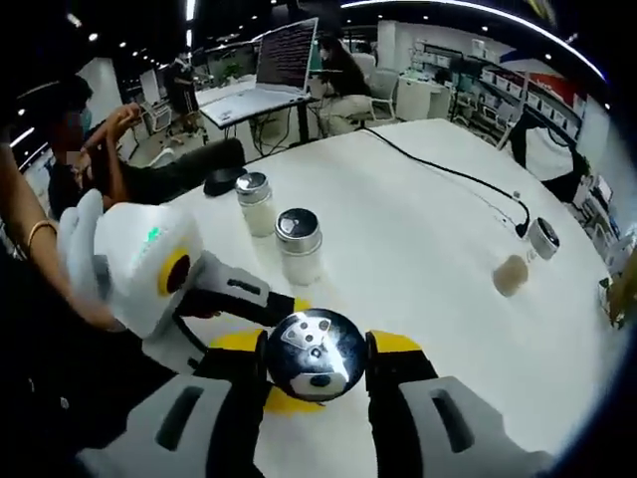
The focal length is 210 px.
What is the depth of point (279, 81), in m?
0.517
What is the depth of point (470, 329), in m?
0.200
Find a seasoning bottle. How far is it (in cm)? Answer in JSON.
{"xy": [253, 189], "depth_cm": 25.0}
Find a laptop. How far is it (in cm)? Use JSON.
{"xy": [280, 90], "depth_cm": 53.0}
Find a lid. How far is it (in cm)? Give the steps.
Position in the image: (297, 228)
Opposite edges: (292, 209), (304, 253)
Apparent span = sqrt((304 - 292)^2 + (253 - 209)^2) = 46 px
Actual span ≈ 4.7 cm
Depth = focal length * actual span / apparent span = 210 * 4.7 / 46 = 21.5 cm
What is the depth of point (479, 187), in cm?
39.9
